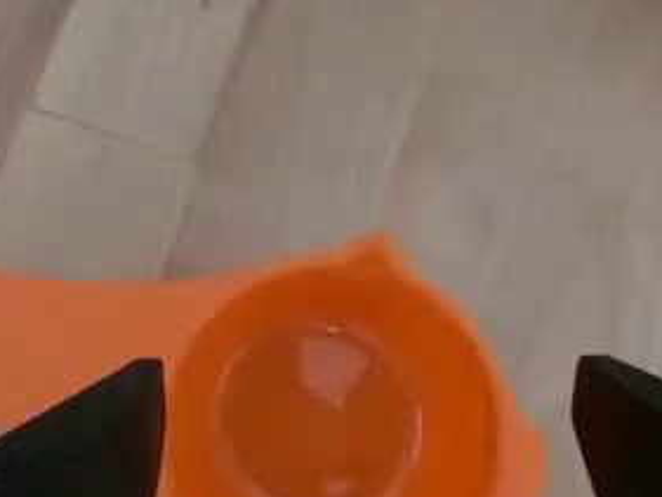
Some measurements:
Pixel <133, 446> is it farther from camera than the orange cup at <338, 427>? No.
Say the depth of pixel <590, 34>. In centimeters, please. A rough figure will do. 21 cm.
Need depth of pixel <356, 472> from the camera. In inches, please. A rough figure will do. 7 in.
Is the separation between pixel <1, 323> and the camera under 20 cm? Yes.
